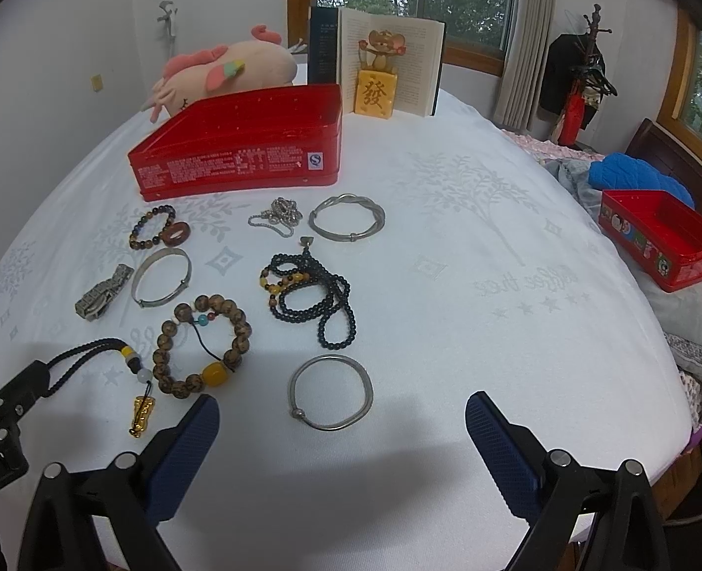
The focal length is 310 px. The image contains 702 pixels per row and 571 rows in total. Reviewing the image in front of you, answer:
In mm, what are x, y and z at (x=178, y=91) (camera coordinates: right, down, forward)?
(-313, -368, 413)

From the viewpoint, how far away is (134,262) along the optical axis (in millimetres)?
236

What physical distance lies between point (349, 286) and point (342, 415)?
0.295ft

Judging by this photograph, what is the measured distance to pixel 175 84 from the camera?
402 millimetres

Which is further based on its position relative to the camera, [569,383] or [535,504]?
[569,383]

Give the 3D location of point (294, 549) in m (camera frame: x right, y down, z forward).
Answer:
(-0.027, 0.129, 0.105)

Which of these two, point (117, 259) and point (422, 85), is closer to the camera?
point (117, 259)

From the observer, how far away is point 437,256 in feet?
0.794

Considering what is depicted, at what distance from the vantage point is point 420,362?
179 mm

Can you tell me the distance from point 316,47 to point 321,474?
1.917 feet

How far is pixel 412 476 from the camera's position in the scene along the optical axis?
0.438 feet

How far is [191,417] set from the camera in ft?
0.267

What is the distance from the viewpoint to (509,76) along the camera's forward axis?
1.508 m

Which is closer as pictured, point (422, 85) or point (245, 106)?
point (245, 106)

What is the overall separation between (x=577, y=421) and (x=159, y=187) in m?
0.455

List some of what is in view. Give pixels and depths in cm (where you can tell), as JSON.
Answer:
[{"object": "yellow figurine", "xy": [376, 86], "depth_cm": 45.6}, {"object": "smaller red tin", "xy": [663, 237]}, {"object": "gold charm", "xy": [143, 412], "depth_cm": 14.5}, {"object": "open book", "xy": [419, 65], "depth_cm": 43.7}, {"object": "open red tin", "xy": [244, 143], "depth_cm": 26.8}, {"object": "thin silver bangle", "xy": [331, 392]}]

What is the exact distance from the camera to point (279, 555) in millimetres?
103

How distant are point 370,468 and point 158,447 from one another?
0.110 m
